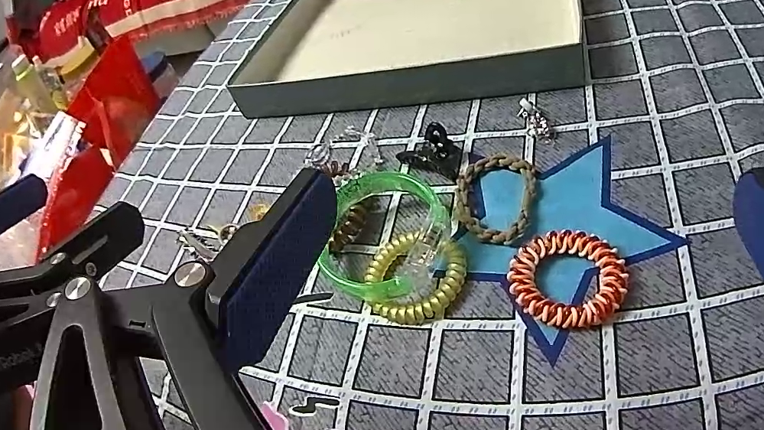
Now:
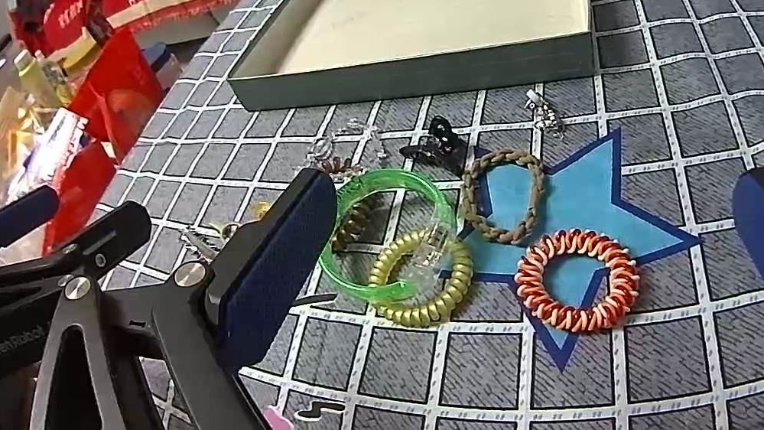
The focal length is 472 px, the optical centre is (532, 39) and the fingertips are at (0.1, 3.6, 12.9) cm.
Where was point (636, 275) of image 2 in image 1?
[625, 273]
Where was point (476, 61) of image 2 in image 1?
[470, 71]
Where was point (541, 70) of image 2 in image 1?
[533, 80]
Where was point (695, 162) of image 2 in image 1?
[683, 167]
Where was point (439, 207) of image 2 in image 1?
[434, 209]
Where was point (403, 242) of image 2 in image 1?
[398, 242]
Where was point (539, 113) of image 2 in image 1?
[531, 121]
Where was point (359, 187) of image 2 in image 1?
[356, 190]
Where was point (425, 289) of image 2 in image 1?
[419, 287]
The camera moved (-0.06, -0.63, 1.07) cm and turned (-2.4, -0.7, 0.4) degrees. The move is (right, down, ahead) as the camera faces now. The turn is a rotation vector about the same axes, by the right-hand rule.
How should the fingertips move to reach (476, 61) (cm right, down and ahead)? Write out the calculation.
In image 1: (470, 71)
Lens distortion: small
Without the rotation = (470, 71) rotated by (2.4, 0.7, -0.4) degrees = (476, 52)
Disparity in y = 52 − 61 = -9 px, too small to triangulate
Estimated depth ≈ 30.7 cm
Right of the camera = (x − centre x) × depth / focal length = (476 − 532) × 30.7 / 472 = -3.6 cm
Down from the camera = (y − centre y) × depth / focal length = (61 − 39) × 30.7 / 472 = 1.4 cm
Offset = (right, down, depth) − fingertips = (-3.6, 1.4, 30.7) − (0.1, 3.6, 12.9) = (-3.7, -2.2, 17.8) cm
If I closed now, would that point be between the fingertips? no
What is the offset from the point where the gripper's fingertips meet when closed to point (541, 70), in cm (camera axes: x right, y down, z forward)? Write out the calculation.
In image 1: (533, 80)
Lens distortion: small
Without the rotation = (533, 80) rotated by (2.4, 0.7, -0.4) degrees = (539, 60)
Disparity in y = 60 − 70 = -10 px
Pixels from centre = 60 − 39 = 21 px
Depth = (focal length × move down − pixels from centre × move ahead) / disparity = (472 × (-0.63) − 21 × 1.07) / (-10) = (-297.36 − 22.47) / (-10) = -319.83 / (-10) = 32.0 cm
Right of the camera = (x − centre x) × depth / focal length = (541 − 532) × 32.0 / 472 = 0.6 cm
Down from the camera = (y − centre y) × depth / focal length = (70 − 39) × 32.0 / 472 = 2.1 cm
Offset = (right, down, depth) − fingertips = (0.6, 2.1, 32.0) − (0.1, 3.6, 12.9) = (0.5, -1.5, 19.1) cm
If I closed now, would that point be between the fingertips? no
